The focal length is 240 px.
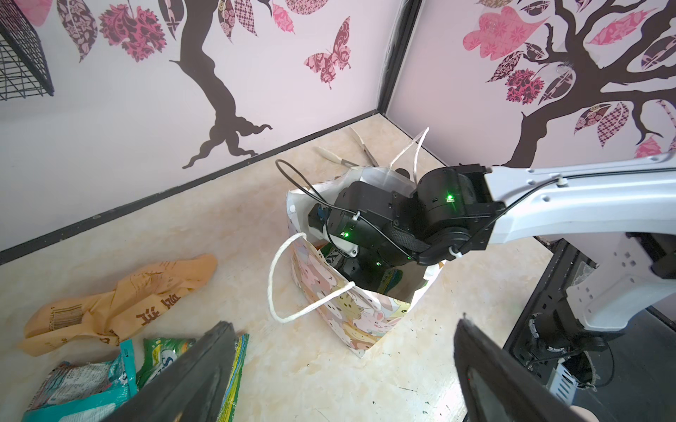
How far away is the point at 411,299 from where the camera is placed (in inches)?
9.80

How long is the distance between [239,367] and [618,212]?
507mm

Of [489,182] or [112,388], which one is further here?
[112,388]

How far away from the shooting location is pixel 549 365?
1.522 feet

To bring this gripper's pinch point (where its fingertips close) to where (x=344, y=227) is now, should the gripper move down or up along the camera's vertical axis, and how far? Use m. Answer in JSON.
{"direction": "up", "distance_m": 0.024}

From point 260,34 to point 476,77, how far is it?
60.0 centimetres

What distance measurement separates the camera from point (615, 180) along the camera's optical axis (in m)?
0.201

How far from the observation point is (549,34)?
54.4cm

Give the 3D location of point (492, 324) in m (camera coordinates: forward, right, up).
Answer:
(0.513, 0.327, -0.252)

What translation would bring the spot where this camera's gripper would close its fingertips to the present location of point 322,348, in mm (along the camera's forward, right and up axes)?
(343, -34, -205)

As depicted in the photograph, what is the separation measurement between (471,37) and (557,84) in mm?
246

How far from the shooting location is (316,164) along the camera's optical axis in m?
0.717

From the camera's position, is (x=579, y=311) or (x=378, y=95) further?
(x=378, y=95)

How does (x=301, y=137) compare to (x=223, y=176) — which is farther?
(x=301, y=137)

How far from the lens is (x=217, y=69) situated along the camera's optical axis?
52.0cm

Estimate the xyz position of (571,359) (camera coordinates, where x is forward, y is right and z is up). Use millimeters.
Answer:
(472, 460, -298)

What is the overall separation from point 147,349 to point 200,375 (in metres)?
0.453

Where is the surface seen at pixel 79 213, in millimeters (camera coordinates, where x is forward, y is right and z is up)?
(505, -562, -26)

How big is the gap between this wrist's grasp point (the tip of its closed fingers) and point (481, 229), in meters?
0.185

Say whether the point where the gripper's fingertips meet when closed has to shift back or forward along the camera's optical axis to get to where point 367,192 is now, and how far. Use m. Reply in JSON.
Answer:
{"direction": "forward", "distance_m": 0.168}

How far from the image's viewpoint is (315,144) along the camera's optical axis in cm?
76.9

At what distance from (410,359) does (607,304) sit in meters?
0.308

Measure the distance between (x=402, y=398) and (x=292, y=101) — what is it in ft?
2.342

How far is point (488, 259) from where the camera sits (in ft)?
2.006

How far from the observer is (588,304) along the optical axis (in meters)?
0.370

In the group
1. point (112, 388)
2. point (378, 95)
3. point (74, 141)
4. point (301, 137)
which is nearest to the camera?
point (112, 388)

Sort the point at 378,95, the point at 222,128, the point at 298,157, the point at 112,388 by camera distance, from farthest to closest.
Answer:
the point at 378,95 → the point at 298,157 → the point at 222,128 → the point at 112,388
